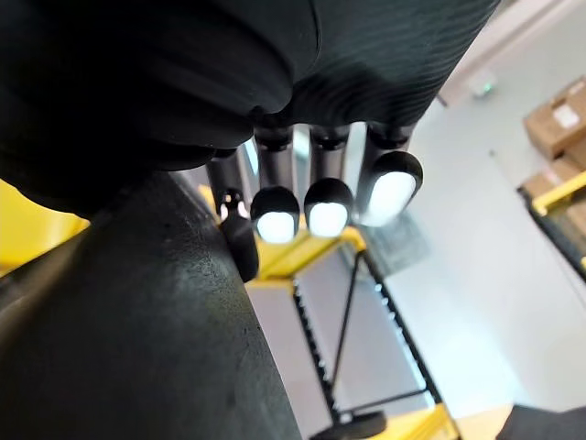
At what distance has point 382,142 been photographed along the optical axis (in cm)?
10.2

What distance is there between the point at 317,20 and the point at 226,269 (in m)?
0.060

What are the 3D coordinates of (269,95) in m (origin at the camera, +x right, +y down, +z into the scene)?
(-0.004, -0.031, 0.063)

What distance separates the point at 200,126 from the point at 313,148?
66 millimetres

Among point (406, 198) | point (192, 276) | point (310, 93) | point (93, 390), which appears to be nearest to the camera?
point (93, 390)

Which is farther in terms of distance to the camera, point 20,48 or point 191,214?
point 191,214

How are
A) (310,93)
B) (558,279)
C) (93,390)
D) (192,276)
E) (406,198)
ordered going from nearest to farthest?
(93,390)
(192,276)
(310,93)
(406,198)
(558,279)

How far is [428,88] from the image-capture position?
0.079 meters

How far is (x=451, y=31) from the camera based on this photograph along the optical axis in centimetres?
6.3

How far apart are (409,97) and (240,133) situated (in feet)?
0.171

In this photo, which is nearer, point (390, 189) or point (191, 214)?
point (191, 214)

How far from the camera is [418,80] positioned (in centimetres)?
7.6

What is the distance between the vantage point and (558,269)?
56.86 inches

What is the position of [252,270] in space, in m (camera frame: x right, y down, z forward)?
(-0.014, 0.016, 0.112)

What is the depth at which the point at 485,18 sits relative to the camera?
2.46 inches

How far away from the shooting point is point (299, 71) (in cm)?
6.6

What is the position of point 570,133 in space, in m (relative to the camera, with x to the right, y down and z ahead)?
(1.386, -0.482, 1.312)

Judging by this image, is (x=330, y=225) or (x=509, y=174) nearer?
(x=330, y=225)

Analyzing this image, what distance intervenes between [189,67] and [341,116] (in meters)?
0.054

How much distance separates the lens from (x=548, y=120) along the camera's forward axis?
1.383 m

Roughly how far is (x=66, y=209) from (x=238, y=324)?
5.5 centimetres

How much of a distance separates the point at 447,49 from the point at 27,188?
0.348 ft

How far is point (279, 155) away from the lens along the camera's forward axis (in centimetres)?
11.9
